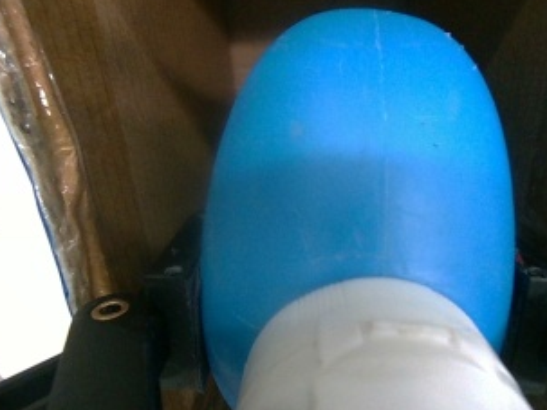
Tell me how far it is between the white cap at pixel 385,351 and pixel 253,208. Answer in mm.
33 mm
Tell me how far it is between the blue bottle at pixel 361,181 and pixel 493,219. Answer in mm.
26 mm
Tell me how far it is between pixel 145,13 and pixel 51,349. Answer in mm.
295 mm
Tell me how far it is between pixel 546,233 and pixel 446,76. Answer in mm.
42 mm
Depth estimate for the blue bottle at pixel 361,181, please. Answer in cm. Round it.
6 cm
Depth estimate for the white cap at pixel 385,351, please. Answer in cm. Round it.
5 cm
